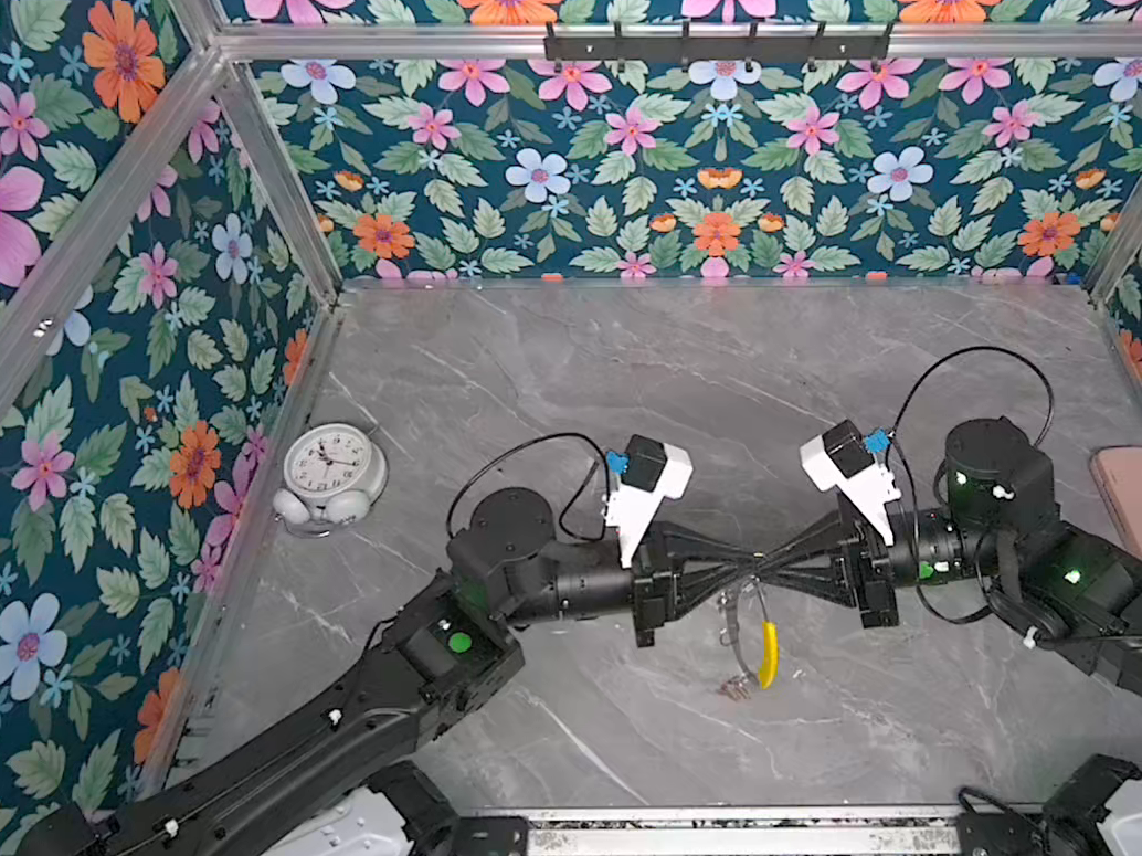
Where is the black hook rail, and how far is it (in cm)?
(833, 45), 93.7 cm
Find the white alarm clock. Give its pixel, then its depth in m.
(331, 472), 0.977 m
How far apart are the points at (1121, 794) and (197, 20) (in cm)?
118.7
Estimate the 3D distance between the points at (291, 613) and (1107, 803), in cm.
83.0
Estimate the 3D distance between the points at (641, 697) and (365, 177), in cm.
77.0
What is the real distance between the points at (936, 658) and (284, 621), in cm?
72.8
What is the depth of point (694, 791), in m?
0.802
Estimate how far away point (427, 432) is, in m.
1.068
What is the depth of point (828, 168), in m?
1.115
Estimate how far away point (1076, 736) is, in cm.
83.2
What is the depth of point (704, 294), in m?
1.223
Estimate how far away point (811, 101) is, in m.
1.039
